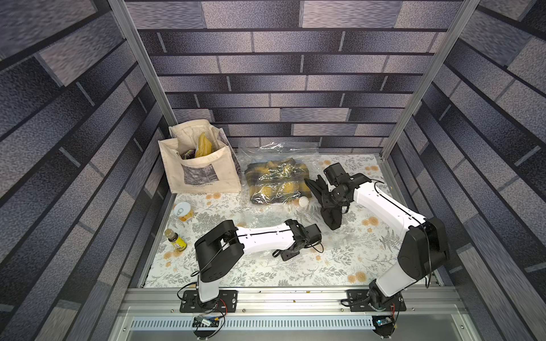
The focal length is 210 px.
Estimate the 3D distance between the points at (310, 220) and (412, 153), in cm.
60.7
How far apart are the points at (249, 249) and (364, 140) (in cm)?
98.9
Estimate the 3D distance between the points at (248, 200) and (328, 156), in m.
0.55
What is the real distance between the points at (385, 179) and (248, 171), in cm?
74.6
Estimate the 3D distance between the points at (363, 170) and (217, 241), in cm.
93.6
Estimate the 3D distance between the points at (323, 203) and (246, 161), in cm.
57.1
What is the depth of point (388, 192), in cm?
106.4
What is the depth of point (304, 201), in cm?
101.0
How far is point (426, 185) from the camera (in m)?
0.92
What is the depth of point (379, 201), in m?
0.55
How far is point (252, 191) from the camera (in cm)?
102.2
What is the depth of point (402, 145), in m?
1.11
